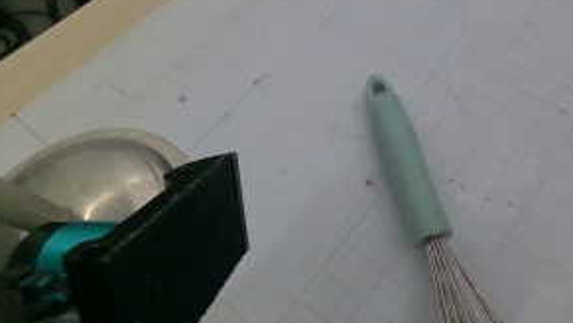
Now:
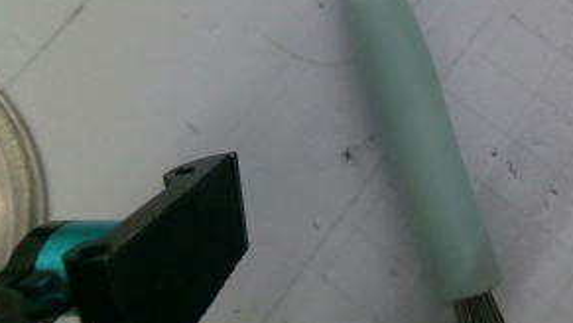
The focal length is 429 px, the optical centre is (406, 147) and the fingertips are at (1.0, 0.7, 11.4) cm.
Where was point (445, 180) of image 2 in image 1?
[419, 181]
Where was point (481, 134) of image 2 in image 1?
[443, 169]
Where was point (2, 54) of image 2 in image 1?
[185, 137]
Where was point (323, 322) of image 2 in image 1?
[352, 274]
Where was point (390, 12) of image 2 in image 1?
[391, 105]
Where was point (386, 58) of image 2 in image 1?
[389, 126]
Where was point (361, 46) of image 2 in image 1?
[376, 122]
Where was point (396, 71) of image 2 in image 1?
[394, 132]
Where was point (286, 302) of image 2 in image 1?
[330, 263]
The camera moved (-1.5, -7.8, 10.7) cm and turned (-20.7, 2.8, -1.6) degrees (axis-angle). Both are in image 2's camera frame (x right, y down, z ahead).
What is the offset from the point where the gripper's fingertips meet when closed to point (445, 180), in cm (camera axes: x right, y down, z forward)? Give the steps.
Match in image 1: (419, 181)
Lens distortion: small
Corrected for the turn = (419, 181) rotated by (20.7, -2.8, 1.6) degrees = (399, 23)
Shift in y = 23 - 180 = -157 px
Pixels from centre = 23 - 147 = -124 px
Depth = (focal length · move down - pixels from centre · move ahead) / shift = (429 · (-7.8) - (-124) · 10.7) / (-157) = (-3346.2 - (-1326.8)) / (-157) = -2019.4 / (-157) = 12.9 cm
Right of the camera = (x - centre x) · depth / focal length = (445 - 406) · 12.9 / 429 = 1.2 cm
Down from the camera = (y - centre y) · depth / focal length = (180 - 147) · 12.9 / 429 = 1.0 cm
Offset = (right, down, depth) - fingertips = (1.2, 1.0, 12.9) - (1.0, 0.7, 11.4) = (0.2, 0.3, 1.5) cm
Between the fingers? maybe
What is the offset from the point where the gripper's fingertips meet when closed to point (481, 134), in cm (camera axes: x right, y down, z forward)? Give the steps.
Match in image 1: (443, 169)
Lens distortion: small
Corrected for the turn = (443, 169) rotated by (20.7, -2.8, 1.6) degrees = (425, 11)
Shift in y = 11 - 134 = -123 px
Pixels from centre = 11 - 147 = -136 px
Depth = (focal length · move down - pixels from centre · move ahead) / shift = (429 · (-7.8) - (-136) · 10.7) / (-123) = (-3346.2 - (-1455.2)) / (-123) = -1891 / (-123) = 15.4 cm
Right of the camera = (x - centre x) · depth / focal length = (481 - 406) · 15.4 / 429 = 2.7 cm
Down from the camera = (y - centre y) · depth / focal length = (134 - 147) · 15.4 / 429 = -0.5 cm
Offset = (right, down, depth) - fingertips = (2.7, -0.5, 15.4) - (1.0, 0.7, 11.4) = (1.7, -1.2, 4.0) cm
Between the fingers? no
